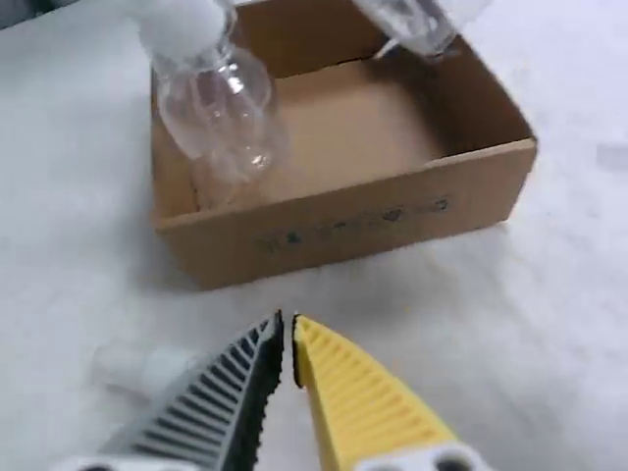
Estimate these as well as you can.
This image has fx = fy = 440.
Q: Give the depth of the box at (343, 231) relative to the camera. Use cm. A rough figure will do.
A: 20cm.
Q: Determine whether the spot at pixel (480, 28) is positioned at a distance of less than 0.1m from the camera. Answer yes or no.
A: No.
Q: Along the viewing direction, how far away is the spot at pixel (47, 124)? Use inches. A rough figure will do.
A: 12in.
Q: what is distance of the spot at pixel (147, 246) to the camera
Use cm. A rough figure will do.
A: 23cm.
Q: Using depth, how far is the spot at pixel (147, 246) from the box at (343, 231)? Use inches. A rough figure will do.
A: 4in.
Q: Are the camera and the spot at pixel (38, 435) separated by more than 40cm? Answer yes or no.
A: No.
